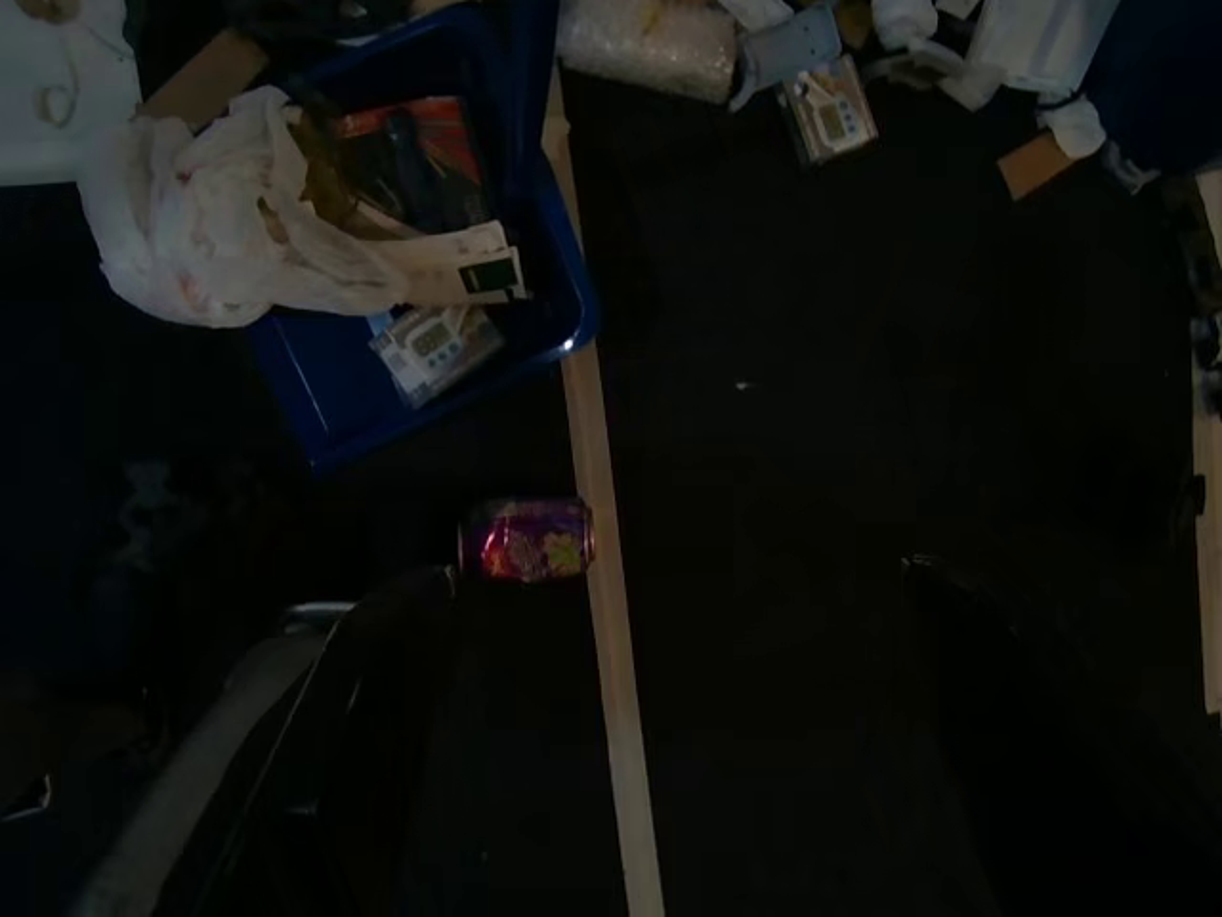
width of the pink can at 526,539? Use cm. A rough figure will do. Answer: 6 centimeters.
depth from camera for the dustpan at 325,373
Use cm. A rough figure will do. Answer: 53 centimeters.
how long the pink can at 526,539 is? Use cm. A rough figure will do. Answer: 9 centimeters.
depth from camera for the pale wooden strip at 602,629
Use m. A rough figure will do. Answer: 0.58 meters.
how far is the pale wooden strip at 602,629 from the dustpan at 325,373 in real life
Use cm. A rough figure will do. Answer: 27 centimeters.
